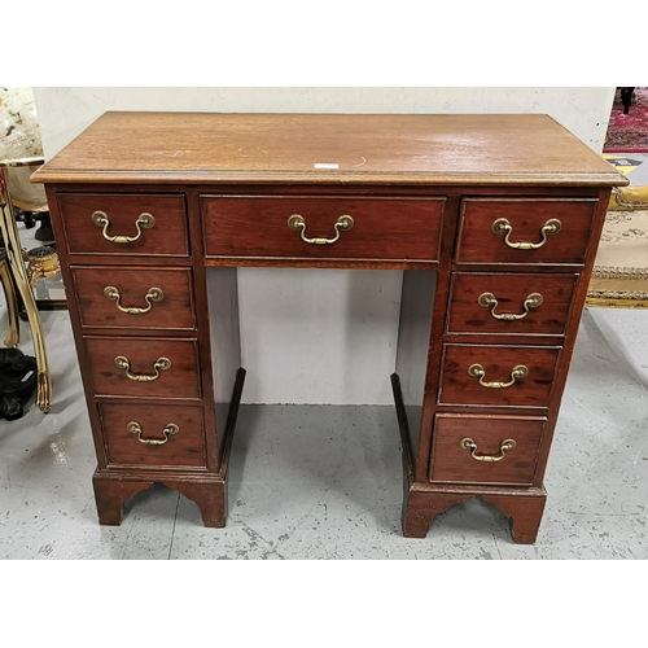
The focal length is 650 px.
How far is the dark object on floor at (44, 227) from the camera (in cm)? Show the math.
Edges: (39, 213), (45, 242)
Physical span ≈ 14.6 cm
Apparent span = √((45 - 39)² + (242 - 213)²) = 30 px
Distance = focal length × physical span / apparent span = 650 × 14.6 / 30 = 316.3 cm
